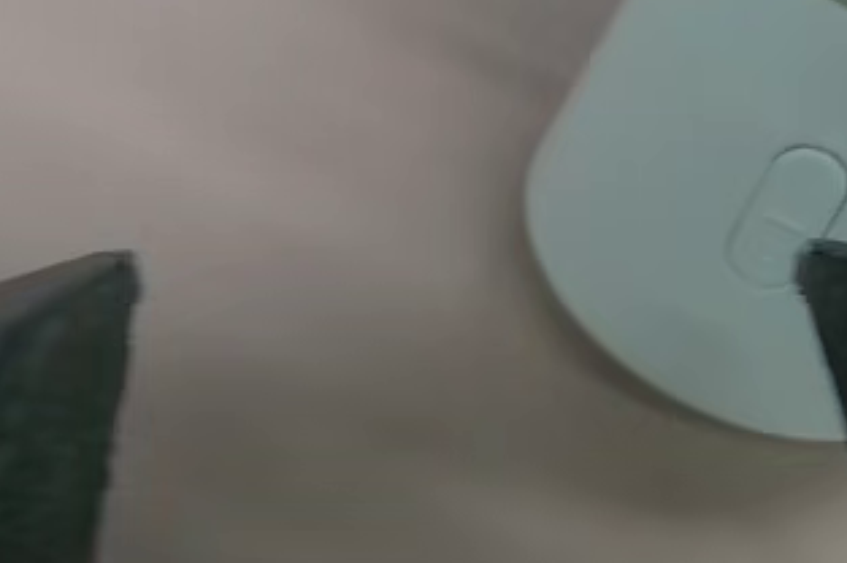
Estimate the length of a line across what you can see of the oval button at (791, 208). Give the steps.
True size: about 2.3 cm
Opposite edges: (747, 280), (827, 151)
Apparent size = sqrt((827 - 747)^2 + (280 - 151)^2) = 152 px
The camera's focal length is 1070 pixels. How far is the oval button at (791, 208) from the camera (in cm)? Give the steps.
Depth = focal length * true size / apparent size = 1070 * 2.3 / 152 = 16.2 cm
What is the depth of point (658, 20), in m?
0.17
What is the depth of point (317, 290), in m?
0.19
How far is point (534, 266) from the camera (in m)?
0.20
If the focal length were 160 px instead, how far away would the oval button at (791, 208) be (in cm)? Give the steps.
Depth = focal length * true size / apparent size = 160 * 2.3 / 152 = 2.4 cm
